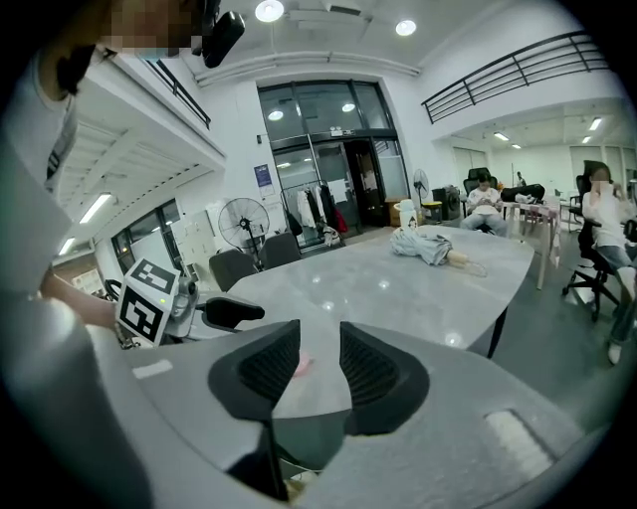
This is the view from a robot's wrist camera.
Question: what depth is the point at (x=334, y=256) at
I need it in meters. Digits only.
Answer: 0.70

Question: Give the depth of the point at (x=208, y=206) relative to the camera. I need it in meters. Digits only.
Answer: 2.48

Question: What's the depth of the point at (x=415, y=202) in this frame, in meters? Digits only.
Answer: 3.54

